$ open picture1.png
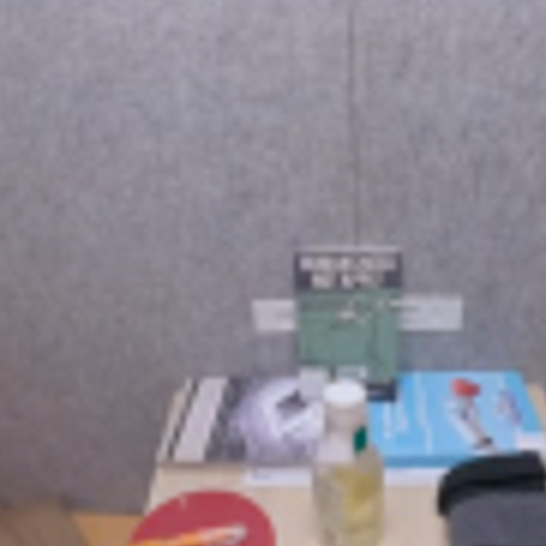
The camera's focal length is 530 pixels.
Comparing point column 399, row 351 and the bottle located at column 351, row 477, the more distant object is point column 399, row 351.
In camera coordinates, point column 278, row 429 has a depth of 675 mm.
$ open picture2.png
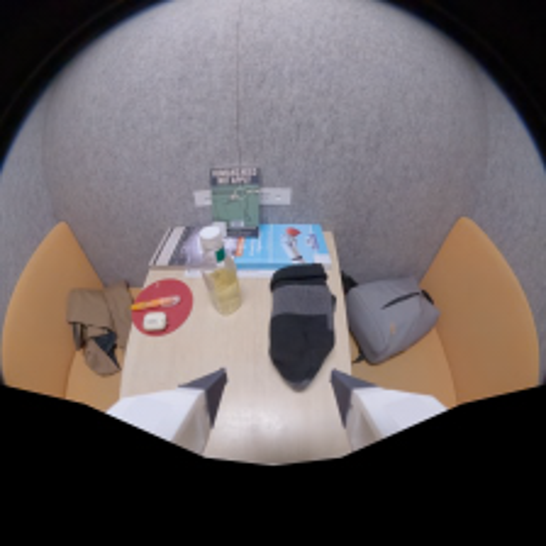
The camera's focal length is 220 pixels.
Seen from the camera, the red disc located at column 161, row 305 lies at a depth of 466 mm.
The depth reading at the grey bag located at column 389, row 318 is 601 mm.
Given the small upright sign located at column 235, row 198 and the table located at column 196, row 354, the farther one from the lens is the small upright sign.
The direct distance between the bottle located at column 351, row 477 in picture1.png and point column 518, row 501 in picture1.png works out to 188 mm.
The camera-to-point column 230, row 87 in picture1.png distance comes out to 634 mm.
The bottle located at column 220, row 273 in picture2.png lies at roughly 379 mm from the camera.
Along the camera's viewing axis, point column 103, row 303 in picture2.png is 674 mm out.
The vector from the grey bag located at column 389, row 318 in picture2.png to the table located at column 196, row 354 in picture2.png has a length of 566 mm.
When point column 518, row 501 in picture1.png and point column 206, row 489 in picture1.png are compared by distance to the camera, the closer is point column 518, row 501 in picture1.png.
